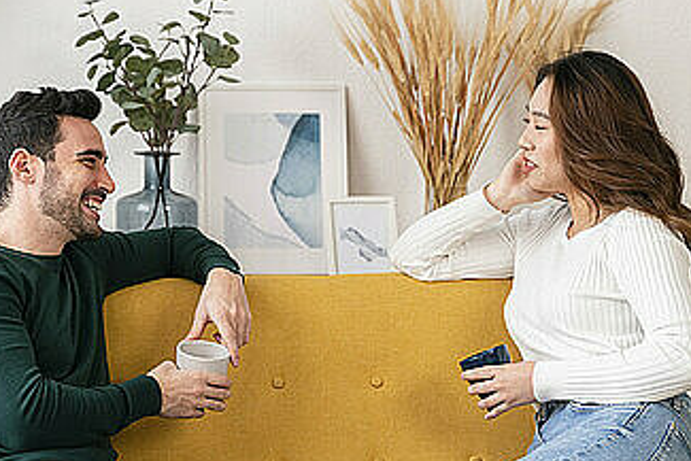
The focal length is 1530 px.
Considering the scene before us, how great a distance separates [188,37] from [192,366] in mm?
1085

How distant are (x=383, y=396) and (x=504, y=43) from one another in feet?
3.74

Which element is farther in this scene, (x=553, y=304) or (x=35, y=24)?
(x=35, y=24)

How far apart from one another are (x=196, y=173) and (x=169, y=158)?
0.20 m

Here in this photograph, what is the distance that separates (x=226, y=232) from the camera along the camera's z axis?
12.1ft

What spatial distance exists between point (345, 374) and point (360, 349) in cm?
6

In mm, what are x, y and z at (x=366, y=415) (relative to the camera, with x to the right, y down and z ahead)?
(42, 363, 3003)

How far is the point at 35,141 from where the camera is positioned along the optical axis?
2.75 m

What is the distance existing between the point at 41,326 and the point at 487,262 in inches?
35.8

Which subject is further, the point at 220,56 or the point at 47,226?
the point at 220,56

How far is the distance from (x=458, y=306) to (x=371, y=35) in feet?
3.01

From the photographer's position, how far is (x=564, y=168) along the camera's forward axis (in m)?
2.84

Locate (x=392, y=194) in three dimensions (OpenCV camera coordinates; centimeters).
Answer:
(12, -9, 383)

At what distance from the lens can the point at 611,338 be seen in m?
2.76

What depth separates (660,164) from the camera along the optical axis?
2.82 m

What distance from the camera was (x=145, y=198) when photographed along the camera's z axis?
351cm

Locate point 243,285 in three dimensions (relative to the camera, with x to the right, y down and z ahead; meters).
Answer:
(-0.20, 0.11, 3.00)

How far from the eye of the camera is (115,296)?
2967 millimetres

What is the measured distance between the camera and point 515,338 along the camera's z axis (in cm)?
294

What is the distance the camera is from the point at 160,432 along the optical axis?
9.59 feet

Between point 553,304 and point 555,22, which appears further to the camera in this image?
point 555,22
